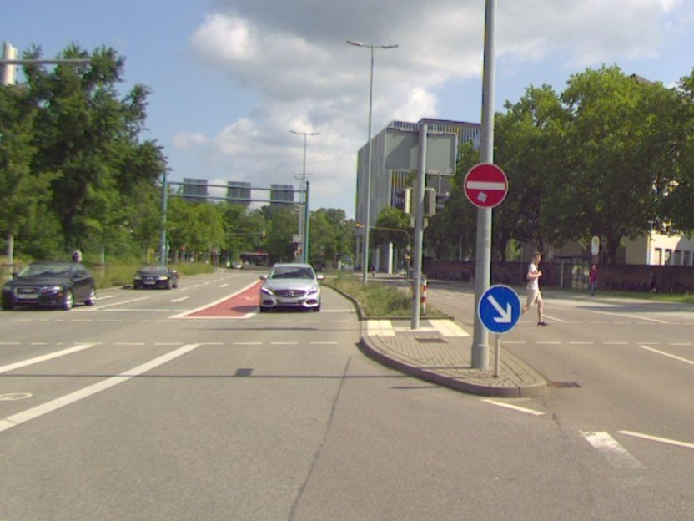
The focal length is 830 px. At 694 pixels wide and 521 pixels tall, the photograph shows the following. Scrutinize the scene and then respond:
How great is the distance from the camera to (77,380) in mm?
11328

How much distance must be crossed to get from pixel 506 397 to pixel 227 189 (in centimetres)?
6003

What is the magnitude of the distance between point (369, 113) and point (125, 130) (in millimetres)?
42298

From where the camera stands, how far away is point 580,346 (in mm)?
14773

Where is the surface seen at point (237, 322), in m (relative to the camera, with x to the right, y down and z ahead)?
(-2.59, 1.48, 21.30)

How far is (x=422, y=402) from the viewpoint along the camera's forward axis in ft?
29.5

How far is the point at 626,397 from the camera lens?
29.8 ft

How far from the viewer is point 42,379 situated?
11.5m

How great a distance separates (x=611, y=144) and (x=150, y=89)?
4213cm

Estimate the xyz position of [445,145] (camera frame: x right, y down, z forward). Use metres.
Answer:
(2.34, -2.60, 19.42)

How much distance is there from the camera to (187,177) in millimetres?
67515

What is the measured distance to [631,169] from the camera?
2228 inches

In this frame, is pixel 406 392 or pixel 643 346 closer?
pixel 406 392

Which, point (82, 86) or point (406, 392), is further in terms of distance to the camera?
point (82, 86)

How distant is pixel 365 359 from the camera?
1328cm

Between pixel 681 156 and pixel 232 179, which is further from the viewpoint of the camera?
pixel 232 179

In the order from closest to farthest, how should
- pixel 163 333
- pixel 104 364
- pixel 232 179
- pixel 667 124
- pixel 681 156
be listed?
pixel 104 364 < pixel 163 333 < pixel 667 124 < pixel 681 156 < pixel 232 179

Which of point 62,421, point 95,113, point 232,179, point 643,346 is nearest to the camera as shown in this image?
point 62,421

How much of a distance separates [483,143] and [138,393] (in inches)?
2661

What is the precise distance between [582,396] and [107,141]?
72.1m

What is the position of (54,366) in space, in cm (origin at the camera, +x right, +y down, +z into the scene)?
(-403, 144, 1274)

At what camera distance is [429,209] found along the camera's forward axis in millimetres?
19107

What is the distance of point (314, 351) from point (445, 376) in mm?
4398
